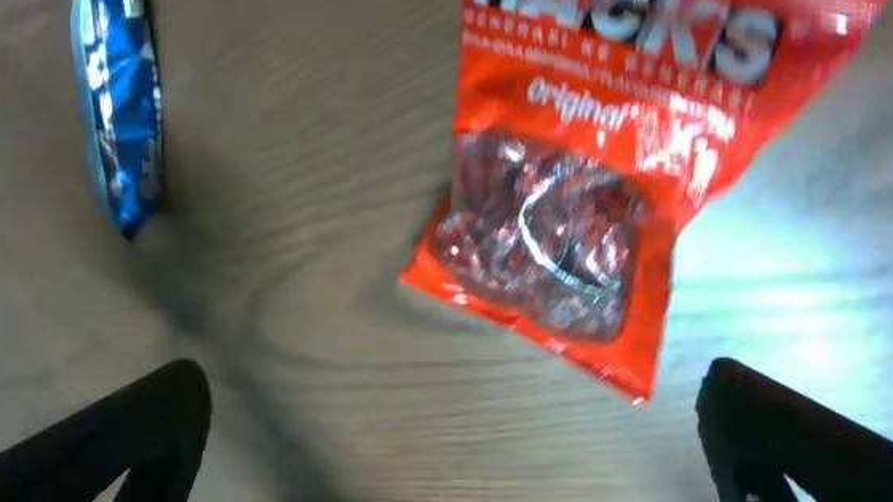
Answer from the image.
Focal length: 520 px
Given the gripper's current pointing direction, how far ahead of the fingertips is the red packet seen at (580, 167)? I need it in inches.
Roughly 3.4 inches.
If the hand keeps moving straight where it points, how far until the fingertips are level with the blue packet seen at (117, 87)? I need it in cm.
Roughly 18.5 centimetres.
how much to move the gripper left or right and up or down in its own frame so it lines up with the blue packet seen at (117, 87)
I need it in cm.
16.5 centimetres to the left and 2.2 centimetres up.
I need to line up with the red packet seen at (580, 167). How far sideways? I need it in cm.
4.2 centimetres to the right.
